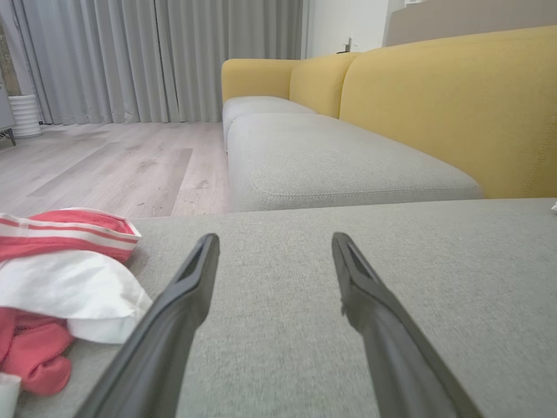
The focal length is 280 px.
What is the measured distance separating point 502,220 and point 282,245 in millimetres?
293

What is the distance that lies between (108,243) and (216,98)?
3.515 metres

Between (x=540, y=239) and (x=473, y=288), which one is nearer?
(x=473, y=288)

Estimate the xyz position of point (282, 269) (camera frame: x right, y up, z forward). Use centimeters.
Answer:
(0.4, -5.6, 25.8)

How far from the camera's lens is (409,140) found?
98.4 centimetres

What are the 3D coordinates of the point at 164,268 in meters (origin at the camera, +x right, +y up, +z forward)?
(-0.105, -0.055, 0.258)

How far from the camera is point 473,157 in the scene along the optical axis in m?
0.731

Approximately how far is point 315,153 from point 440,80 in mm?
472

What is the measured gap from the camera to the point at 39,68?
2935 millimetres

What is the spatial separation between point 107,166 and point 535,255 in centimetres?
206.8

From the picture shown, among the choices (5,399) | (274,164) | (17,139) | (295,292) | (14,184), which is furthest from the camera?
(17,139)

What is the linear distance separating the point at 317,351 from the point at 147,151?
2.279m

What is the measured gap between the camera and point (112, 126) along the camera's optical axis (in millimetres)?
3119

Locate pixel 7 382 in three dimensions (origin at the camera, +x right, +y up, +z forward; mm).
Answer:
(-147, -94, 140)

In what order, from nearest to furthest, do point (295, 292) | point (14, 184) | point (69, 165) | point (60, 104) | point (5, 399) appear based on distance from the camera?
point (5, 399) < point (295, 292) < point (14, 184) < point (69, 165) < point (60, 104)

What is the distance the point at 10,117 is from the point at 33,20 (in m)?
1.368

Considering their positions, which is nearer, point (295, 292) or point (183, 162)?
point (295, 292)

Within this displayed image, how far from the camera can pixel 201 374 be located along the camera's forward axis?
165 millimetres

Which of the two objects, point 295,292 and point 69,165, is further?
point 69,165

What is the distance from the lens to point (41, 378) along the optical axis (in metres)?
0.146

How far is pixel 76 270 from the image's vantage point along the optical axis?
0.190 meters

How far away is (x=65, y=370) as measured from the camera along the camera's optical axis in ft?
0.527

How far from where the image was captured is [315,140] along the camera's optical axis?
2.738 feet
